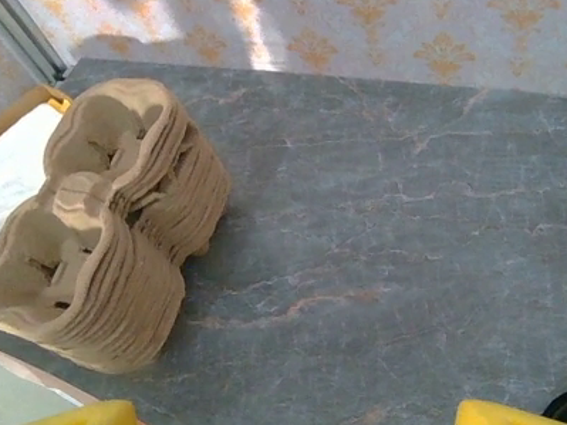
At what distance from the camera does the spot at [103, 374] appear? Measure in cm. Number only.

49.7

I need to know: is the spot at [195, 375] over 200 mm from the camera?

Yes

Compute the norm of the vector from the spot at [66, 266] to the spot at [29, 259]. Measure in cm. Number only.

2.8

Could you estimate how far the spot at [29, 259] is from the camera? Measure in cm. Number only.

42.4

